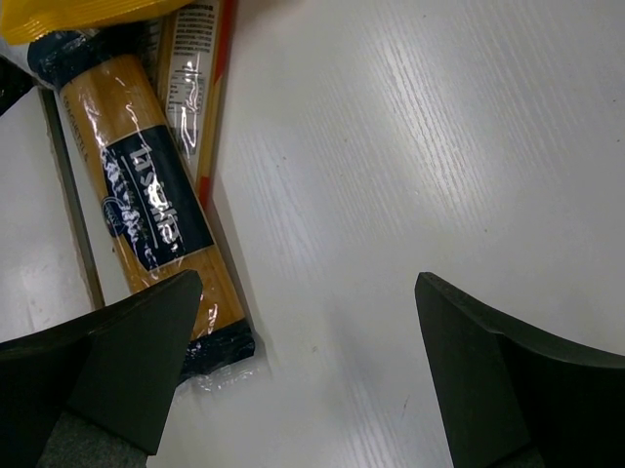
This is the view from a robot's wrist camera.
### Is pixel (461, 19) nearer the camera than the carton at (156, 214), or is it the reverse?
Pixel (461, 19)

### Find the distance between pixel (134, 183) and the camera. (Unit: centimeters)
~28.8 cm

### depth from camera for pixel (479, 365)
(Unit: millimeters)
~89 mm

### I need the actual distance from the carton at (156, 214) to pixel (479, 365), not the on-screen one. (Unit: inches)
~10.1 in

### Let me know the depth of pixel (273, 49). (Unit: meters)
~0.299 m

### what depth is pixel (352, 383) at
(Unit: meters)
~0.263 m

